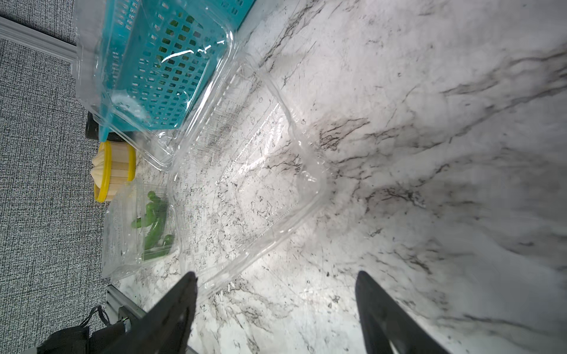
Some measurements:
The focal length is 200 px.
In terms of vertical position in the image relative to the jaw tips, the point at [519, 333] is further down.
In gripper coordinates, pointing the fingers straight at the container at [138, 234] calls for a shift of 22.3cm left and 14.0cm down.
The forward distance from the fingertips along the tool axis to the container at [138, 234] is 18.1cm.
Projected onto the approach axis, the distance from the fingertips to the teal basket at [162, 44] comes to 19.6cm.
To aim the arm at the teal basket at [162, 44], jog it 13.0cm left and 10.7cm up.
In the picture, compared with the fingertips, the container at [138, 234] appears higher.
